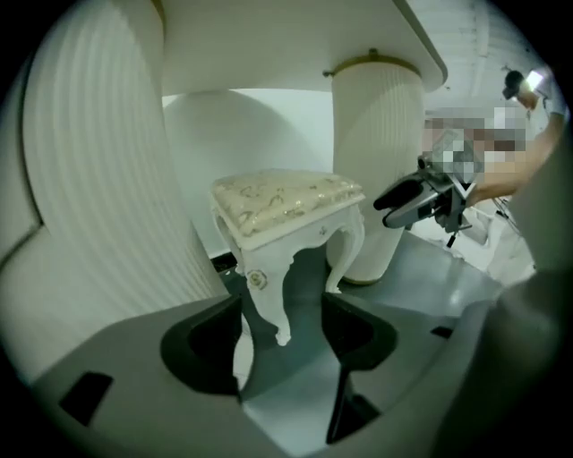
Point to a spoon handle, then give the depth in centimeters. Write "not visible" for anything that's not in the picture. not visible
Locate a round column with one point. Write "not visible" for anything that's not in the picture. <377, 161>
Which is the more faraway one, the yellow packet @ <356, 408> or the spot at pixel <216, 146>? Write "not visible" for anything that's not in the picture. not visible
